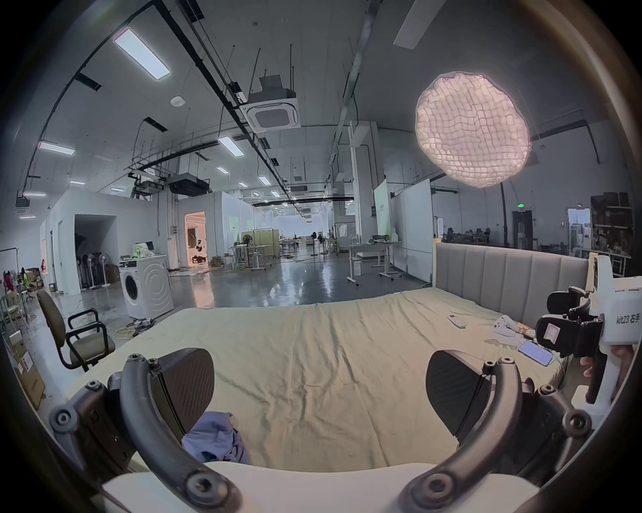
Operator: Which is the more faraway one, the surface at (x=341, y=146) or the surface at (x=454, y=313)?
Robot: the surface at (x=341, y=146)
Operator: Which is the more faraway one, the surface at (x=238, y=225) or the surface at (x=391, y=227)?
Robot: the surface at (x=238, y=225)
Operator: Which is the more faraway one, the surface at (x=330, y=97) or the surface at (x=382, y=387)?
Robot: the surface at (x=330, y=97)
